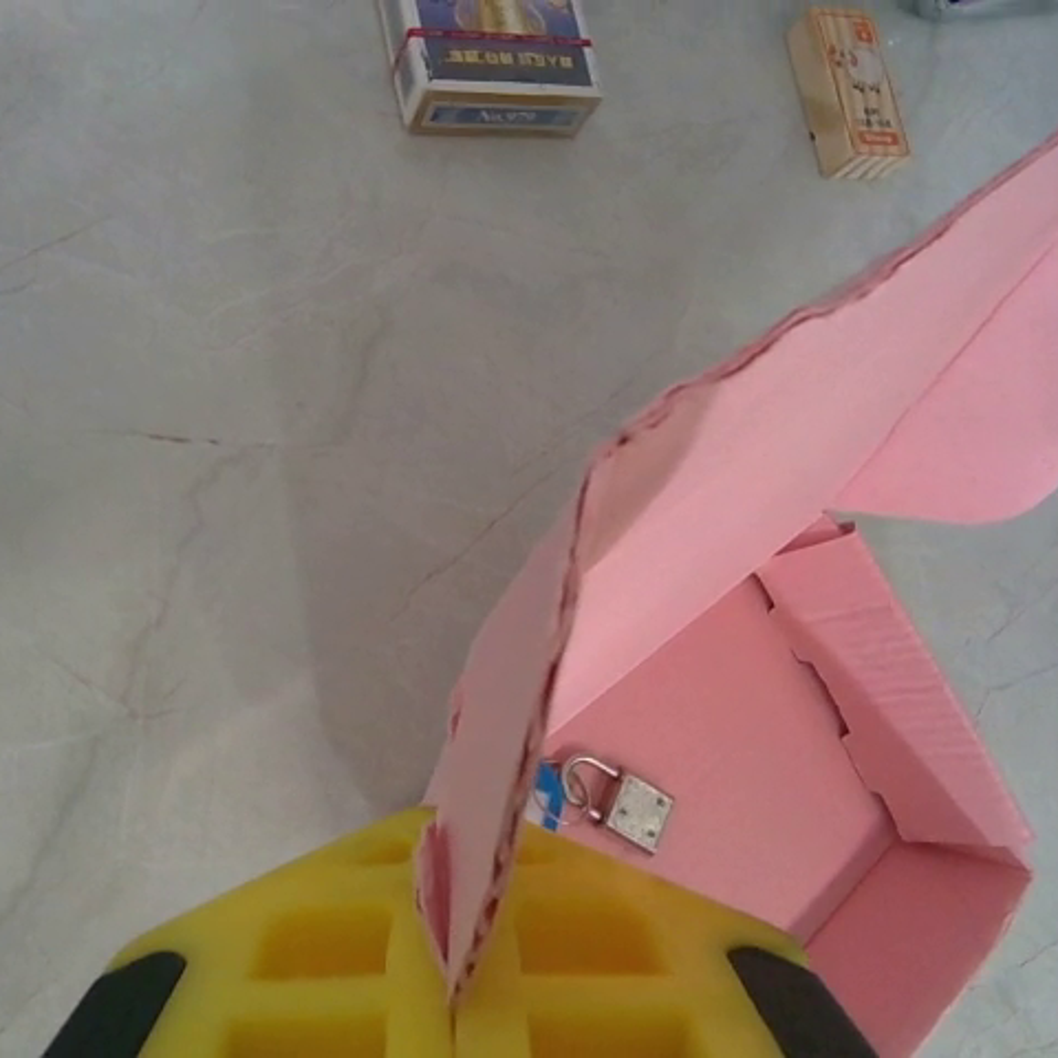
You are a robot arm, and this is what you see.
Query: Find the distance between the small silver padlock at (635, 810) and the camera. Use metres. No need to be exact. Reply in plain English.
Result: Along the camera's viewing axis, the small silver padlock at (635, 810) is 0.23 metres out.
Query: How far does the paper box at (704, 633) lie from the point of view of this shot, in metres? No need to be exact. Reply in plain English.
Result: The depth of the paper box at (704, 633) is 0.25 metres.
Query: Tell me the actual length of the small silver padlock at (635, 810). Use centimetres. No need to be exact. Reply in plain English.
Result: In real life, the small silver padlock at (635, 810) is about 3 centimetres long.
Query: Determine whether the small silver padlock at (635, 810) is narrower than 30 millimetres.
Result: yes
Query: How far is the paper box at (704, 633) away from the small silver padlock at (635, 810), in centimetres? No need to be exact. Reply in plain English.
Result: The actual distance between the paper box at (704, 633) and the small silver padlock at (635, 810) is close to 6 centimetres.
